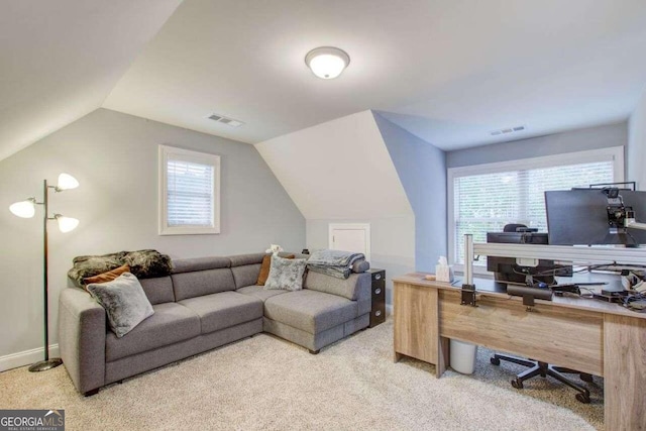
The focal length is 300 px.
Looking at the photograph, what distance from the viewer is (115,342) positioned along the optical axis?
2.35 metres

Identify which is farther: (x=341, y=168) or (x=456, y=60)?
(x=341, y=168)

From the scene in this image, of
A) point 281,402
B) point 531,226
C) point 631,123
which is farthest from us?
point 531,226

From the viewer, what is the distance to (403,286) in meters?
2.72

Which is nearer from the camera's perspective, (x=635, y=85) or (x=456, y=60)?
(x=456, y=60)

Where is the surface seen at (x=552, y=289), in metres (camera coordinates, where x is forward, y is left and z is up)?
(2.18, -1.69, -0.54)

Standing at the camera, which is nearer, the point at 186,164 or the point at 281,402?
the point at 281,402

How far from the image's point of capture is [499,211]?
4.57 m

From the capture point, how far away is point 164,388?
2346 mm

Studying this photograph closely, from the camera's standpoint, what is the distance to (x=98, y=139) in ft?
10.4

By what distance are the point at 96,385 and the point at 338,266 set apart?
242cm

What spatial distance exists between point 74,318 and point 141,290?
0.53m

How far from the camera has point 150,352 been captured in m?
2.56

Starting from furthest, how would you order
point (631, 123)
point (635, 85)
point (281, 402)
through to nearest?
1. point (631, 123)
2. point (635, 85)
3. point (281, 402)

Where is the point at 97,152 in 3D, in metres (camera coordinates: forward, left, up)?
(3.17, 2.41, 0.67)

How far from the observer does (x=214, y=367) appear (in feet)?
8.74

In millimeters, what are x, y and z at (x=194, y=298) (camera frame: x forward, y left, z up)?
(3432, 1487, -956)

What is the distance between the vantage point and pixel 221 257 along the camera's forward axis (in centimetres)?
393

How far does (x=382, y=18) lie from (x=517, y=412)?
2.72m

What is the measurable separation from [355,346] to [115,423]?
6.75 ft

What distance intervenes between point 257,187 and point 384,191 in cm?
195

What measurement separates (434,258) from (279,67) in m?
3.56

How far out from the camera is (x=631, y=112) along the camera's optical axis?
3.28 m
